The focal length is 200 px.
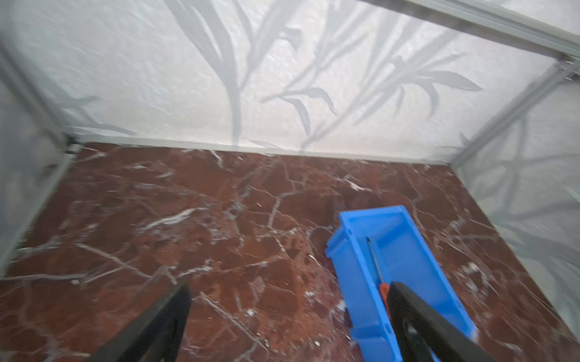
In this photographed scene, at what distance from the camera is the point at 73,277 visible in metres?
0.322

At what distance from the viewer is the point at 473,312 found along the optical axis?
0.443 metres

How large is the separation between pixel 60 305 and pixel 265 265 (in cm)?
31.0

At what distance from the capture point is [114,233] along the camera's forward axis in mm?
371

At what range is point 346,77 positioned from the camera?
48.7 cm

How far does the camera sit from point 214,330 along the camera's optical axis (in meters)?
0.325

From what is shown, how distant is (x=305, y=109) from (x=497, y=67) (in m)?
0.504

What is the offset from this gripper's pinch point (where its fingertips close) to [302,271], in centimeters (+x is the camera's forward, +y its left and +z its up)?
(31.6, -2.7, -12.2)

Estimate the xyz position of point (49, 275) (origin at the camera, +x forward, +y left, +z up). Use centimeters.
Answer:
(31.8, 37.5, -14.0)

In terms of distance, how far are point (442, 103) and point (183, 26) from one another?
26.56 inches

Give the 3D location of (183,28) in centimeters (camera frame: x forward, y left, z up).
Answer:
(36.9, 19.2, 25.8)

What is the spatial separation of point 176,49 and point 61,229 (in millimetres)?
368

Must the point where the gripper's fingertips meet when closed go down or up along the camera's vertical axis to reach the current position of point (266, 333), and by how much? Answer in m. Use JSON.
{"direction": "down", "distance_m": 0.189}

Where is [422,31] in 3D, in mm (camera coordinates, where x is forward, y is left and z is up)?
(432, -284, 296)

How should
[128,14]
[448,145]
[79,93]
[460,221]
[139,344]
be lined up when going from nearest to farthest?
[139,344]
[128,14]
[79,93]
[460,221]
[448,145]

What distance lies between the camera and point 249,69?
17.34 inches

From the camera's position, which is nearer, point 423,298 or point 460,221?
point 423,298

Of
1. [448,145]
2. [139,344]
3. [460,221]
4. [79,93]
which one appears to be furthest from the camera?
[448,145]

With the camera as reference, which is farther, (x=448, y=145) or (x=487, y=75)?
(x=448, y=145)

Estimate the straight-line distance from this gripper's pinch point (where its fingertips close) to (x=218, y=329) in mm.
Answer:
313

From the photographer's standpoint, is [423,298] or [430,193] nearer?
[423,298]

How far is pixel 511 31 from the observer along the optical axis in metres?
0.439

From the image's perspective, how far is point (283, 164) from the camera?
1.855 feet

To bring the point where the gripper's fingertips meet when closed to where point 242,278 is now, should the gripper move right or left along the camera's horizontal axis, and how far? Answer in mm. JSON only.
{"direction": "left", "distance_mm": 86}

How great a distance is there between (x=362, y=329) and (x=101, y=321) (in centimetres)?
39.9

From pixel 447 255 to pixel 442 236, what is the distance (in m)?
0.051

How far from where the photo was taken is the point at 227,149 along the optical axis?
1.821ft
